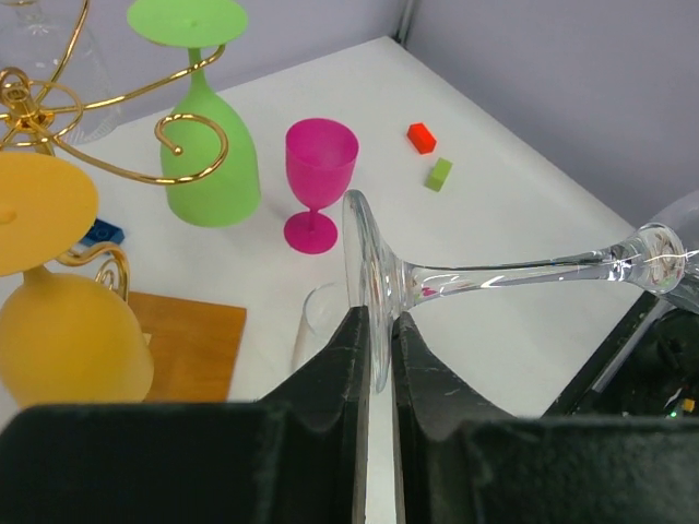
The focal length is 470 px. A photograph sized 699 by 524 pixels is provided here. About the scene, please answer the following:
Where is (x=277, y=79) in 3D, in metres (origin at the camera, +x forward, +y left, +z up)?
(0.848, 0.127, 0.326)

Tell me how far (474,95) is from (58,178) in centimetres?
89.8

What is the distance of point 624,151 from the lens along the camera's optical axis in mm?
792

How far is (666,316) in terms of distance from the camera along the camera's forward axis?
1.713 feet

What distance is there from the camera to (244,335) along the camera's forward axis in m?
0.565

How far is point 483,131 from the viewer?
2.819 ft

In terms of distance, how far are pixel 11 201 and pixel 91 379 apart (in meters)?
0.115

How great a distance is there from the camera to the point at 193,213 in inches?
16.20

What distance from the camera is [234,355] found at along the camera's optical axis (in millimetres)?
529

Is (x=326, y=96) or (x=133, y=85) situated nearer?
(x=133, y=85)

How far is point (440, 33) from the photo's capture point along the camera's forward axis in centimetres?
96.5

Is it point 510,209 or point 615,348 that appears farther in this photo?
point 510,209

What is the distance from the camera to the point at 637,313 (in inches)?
26.59

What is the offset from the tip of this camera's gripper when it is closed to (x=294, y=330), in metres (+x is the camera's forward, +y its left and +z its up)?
(0.429, 0.076, -0.063)

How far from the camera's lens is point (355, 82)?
88.1 cm

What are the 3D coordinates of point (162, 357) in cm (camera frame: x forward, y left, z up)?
(51.6, 19.9, -10.2)

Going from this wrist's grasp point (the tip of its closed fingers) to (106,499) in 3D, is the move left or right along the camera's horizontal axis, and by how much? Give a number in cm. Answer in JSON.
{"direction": "left", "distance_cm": 2.5}

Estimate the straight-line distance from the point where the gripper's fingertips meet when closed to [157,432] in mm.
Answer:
118

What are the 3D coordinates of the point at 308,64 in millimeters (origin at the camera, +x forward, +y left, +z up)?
(886, 76, 368)

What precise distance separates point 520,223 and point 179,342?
1.734 ft

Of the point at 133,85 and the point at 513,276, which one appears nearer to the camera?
the point at 513,276

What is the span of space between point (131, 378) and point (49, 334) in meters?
0.066

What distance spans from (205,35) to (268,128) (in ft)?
1.537

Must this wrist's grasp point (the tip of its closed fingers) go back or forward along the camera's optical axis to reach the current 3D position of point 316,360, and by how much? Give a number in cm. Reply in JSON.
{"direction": "back", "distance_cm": 4.8}

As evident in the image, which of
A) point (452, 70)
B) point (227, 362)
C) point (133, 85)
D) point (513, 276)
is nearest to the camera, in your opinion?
point (513, 276)

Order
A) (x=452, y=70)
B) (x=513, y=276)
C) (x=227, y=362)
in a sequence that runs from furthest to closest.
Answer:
(x=452, y=70) → (x=227, y=362) → (x=513, y=276)

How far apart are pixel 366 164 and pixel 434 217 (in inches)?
5.62
